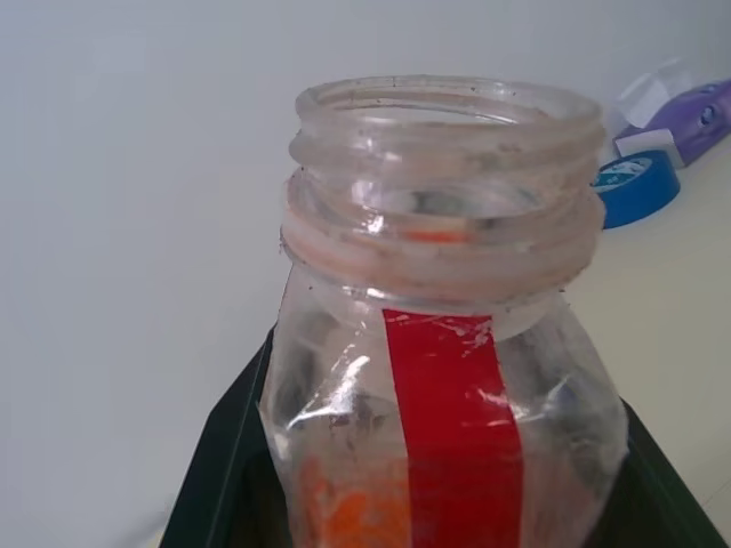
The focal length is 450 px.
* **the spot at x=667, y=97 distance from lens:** 60 cm
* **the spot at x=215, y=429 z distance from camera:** 7 cm
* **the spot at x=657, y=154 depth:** 55 cm
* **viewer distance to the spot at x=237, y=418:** 7 cm
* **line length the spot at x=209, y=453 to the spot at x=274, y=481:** 1 cm
